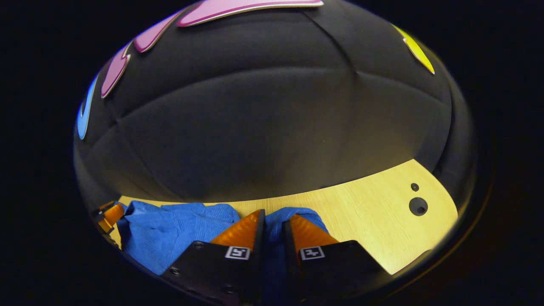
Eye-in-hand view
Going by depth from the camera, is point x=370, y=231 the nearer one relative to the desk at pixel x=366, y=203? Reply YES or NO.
YES

